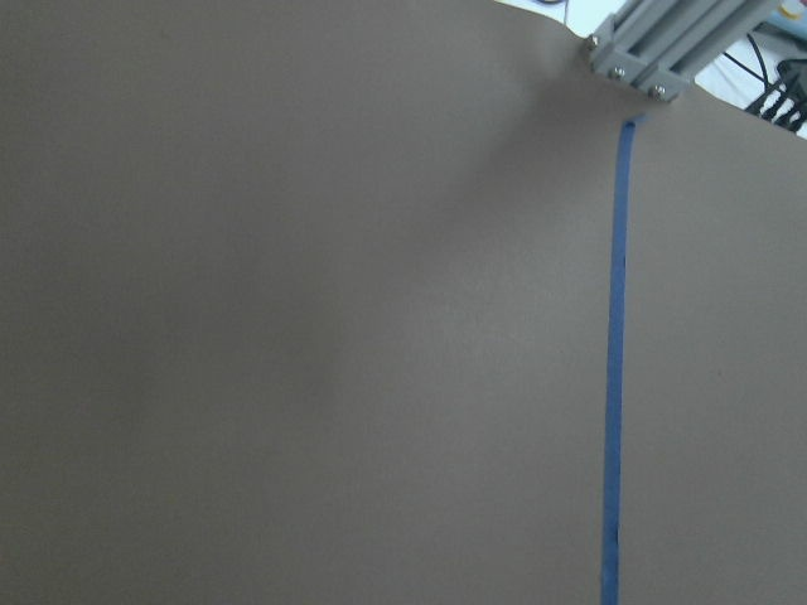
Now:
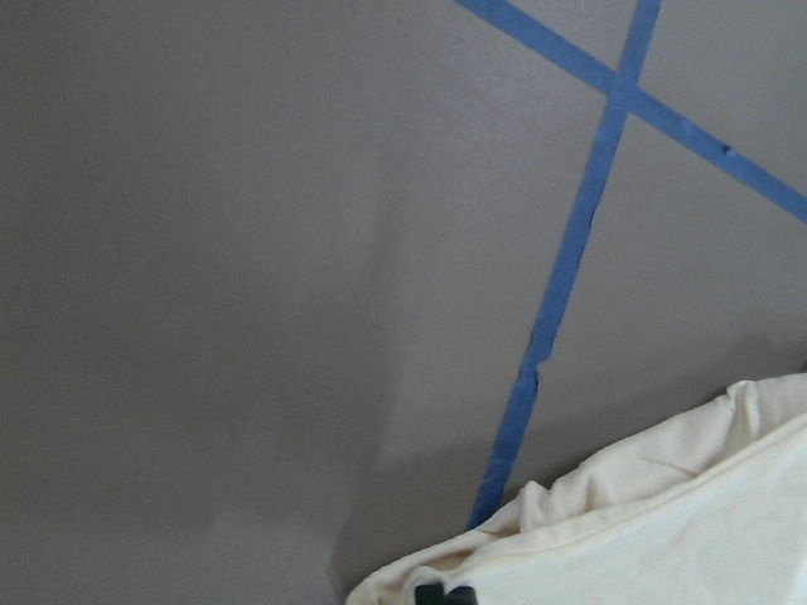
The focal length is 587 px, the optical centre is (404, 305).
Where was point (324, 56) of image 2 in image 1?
out of view
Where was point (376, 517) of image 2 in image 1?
out of view
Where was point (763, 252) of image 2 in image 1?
out of view
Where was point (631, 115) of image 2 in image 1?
out of view
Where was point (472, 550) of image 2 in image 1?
out of view
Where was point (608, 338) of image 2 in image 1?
out of view
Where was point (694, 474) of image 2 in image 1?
out of view
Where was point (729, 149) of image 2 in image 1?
out of view
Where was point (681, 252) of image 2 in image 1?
out of view
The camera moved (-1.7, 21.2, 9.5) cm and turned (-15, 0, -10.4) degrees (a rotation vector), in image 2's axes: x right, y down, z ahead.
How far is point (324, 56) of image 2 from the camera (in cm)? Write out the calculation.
In image 1: out of view, so can't triangulate
Depth by eye ≈ 17.3 cm
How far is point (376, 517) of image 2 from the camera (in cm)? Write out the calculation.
In image 1: out of view, so can't triangulate
Depth by eye ≈ 17.9 cm
